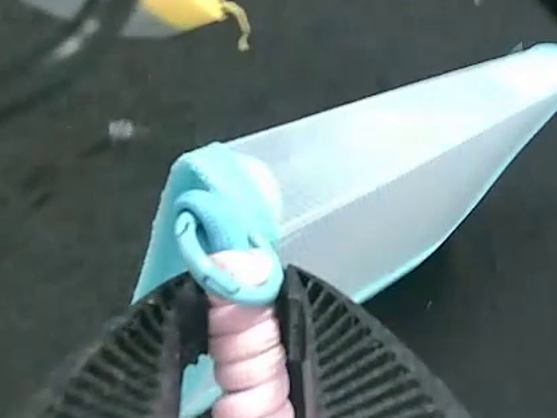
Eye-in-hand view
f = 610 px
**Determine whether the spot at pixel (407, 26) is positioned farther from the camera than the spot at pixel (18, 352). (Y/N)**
Y.

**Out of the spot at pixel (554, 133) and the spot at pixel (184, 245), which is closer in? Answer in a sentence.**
Between the spot at pixel (554, 133) and the spot at pixel (184, 245), the one more in the foreground is the spot at pixel (184, 245).

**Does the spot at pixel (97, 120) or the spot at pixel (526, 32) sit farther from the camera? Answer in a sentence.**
Checking the spot at pixel (97, 120) against the spot at pixel (526, 32), the farther from the camera turns out to be the spot at pixel (526, 32).

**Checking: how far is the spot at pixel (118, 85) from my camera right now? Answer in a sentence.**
The spot at pixel (118, 85) has a depth from the camera of 31.7 cm.

